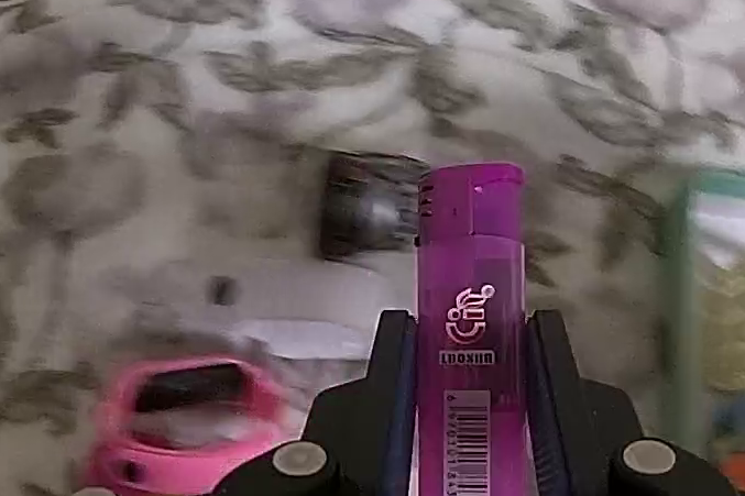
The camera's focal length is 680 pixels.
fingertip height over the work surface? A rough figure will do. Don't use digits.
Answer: One hundred twelve millimetres
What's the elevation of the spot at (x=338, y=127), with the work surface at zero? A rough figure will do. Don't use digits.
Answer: Zero millimetres
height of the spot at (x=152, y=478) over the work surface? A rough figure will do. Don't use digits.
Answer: Forty-four millimetres
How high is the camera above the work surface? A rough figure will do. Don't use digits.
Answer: Two hundred forty-two millimetres
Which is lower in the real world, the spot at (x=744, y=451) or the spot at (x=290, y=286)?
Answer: The spot at (x=744, y=451)
